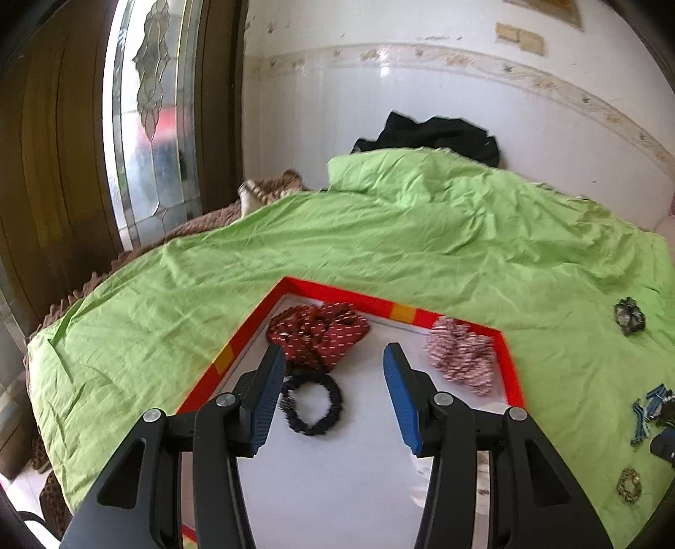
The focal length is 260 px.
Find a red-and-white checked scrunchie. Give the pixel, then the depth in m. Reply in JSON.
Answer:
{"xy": [459, 355], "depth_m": 0.214}

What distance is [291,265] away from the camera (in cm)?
38.1

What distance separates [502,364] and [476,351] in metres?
0.051

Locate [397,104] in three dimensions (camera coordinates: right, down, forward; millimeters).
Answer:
(209, -597, 706)

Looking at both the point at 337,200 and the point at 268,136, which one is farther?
the point at 268,136

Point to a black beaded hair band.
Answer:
(312, 402)

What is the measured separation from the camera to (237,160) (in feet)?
3.127

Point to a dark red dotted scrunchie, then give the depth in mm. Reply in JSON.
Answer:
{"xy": [321, 331], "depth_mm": 234}

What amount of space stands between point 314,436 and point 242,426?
0.120m

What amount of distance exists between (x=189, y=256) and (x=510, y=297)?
0.514m

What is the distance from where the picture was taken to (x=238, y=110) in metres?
0.842

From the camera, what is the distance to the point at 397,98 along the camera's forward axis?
0.694 meters

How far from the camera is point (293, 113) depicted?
34.34 inches

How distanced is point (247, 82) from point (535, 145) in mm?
1115

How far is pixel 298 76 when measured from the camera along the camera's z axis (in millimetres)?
776

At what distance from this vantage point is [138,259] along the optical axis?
13.14 inches

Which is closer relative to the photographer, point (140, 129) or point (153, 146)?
point (140, 129)

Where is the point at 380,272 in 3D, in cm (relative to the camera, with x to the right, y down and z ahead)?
(6.5, -1.4, 37.6)

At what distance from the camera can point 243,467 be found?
0.138 m

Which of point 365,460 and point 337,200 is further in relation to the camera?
point 337,200
